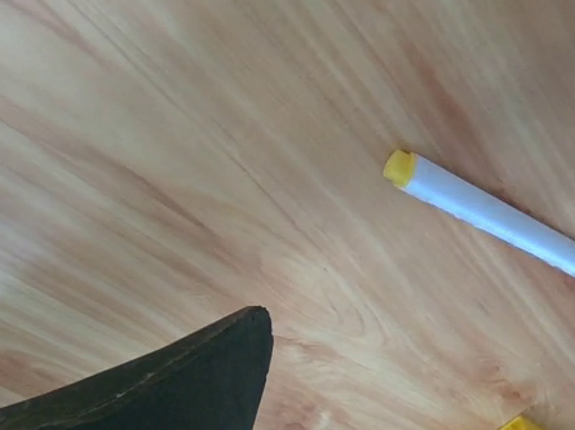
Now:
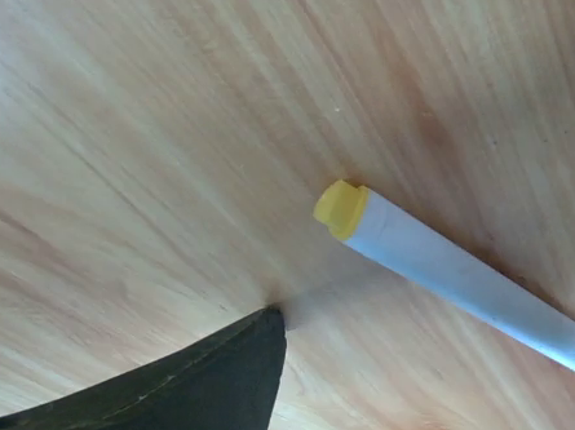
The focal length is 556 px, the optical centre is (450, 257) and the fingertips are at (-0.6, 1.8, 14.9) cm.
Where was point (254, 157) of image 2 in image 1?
[342, 146]
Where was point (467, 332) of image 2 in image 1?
[497, 263]
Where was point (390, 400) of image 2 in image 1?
[451, 341]
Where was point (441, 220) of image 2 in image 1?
[463, 169]
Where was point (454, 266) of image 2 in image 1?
[479, 202]
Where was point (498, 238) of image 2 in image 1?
[504, 179]
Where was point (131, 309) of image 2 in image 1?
[264, 281]
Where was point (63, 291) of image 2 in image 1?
[220, 271]
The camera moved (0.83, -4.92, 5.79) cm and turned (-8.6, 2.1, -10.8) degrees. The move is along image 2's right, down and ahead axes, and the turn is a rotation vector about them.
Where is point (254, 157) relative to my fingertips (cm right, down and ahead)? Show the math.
Same point in image 1: (342, 146)
Lens distortion: small
Corrected for the turn = (342, 146) rotated by (8.6, -2.1, 10.8) degrees = (347, 33)
Shift in y = 33 − 157 = -124 px
Pixels from centre = 33 − 257 = -224 px
Depth = (focal length × move down − pixels from centre × move ahead) / shift = (556 × (-4.92) − (-224) × 5.79) / (-124) = (-2735.52 − (-1296.96)) / (-124) = -1438.56 / (-124) = 11.6 cm
Right of the camera = (x − centre x) × depth / focal length = (254 − 450) × 11.6 / 556 = -4.1 cm
Down from the camera = (y − centre y) × depth / focal length = (157 − 257) × 11.6 / 556 = -2.1 cm
From the fingertips = (right, down, depth) − fingertips = (-4.1, -2.1, 11.6) − (-0.6, 1.8, 14.9) = (-3.5, -3.9, -3.3) cm
If I closed now, would that point be between the fingertips? no
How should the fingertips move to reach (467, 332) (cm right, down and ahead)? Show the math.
Same point in image 1: (497, 263)
Lens distortion: small
Corrected for the turn = (497, 263) rotated by (8.6, -2.1, 10.8) degrees = (483, 187)
Shift in y = 187 − 332 = -145 px
Pixels from centre = 187 − 257 = -70 px
Depth = (focal length × move down − pixels from centre × move ahead) / shift = (556 × (-4.92) − (-70) × 5.79) / (-145) = (-2735.52 − (-405.3)) / (-145) = -2330.22 / (-145) = 16.1 cm
Right of the camera = (x − centre x) × depth / focal length = (467 − 450) × 16.1 / 556 = 0.5 cm
Down from the camera = (y − centre y) × depth / focal length = (332 − 257) × 16.1 / 556 = 2.2 cm
From the fingertips = (right, down, depth) − fingertips = (0.5, 2.2, 16.1) − (-0.6, 1.8, 14.9) = (1.1, 0.4, 1.2) cm
If I closed now, would that point be between the fingertips? maybe
